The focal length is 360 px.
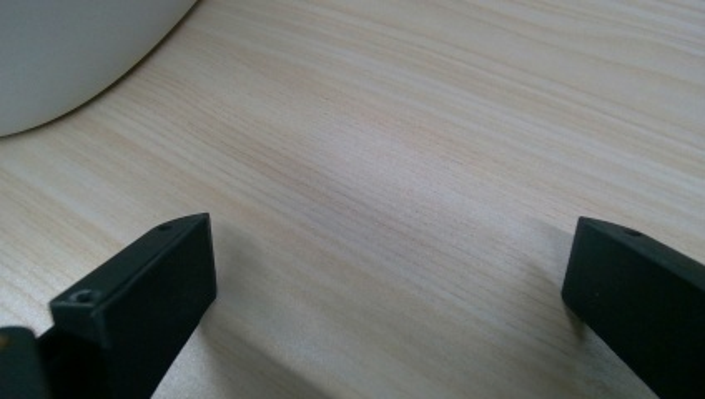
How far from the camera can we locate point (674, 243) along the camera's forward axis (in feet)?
0.338

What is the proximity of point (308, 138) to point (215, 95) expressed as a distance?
0.127 feet

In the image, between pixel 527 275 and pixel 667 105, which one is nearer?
pixel 527 275

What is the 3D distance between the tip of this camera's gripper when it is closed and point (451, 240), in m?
0.022

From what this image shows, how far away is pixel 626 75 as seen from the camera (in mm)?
132

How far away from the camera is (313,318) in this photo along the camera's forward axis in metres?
0.093

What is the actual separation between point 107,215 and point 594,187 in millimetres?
148

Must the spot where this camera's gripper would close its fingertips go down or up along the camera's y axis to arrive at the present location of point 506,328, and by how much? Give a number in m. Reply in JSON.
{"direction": "down", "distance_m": 0.027}

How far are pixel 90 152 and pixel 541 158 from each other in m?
0.145

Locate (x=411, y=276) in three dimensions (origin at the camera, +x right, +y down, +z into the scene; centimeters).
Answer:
(1.6, 2.1, 9.8)

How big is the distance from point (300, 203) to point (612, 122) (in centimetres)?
10.9

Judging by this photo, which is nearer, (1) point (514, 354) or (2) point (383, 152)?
(1) point (514, 354)

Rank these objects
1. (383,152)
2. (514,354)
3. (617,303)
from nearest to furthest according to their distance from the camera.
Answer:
(617,303), (514,354), (383,152)

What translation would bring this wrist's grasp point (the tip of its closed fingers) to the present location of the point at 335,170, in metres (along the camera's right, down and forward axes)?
(-0.014, -0.016, 0.001)

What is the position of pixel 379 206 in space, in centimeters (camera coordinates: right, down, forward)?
(0.8, 0.2, 10.8)

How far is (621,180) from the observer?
0.112 m

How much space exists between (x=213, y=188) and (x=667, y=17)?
0.617 feet

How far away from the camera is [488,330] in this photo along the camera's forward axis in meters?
0.092

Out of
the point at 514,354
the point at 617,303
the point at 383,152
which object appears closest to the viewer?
the point at 617,303

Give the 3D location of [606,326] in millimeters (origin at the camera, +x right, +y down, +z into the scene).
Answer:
(51, 26, 72)

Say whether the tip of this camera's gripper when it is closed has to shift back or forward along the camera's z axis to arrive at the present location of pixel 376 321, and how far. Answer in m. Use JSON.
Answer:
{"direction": "back", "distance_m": 0.019}

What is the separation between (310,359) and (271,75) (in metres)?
0.096

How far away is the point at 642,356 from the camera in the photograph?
0.064 m

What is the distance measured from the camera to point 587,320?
82 millimetres

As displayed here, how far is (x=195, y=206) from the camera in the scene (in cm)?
10.8

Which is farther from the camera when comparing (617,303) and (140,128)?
(140,128)

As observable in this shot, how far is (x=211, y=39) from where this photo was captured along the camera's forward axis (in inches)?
5.50
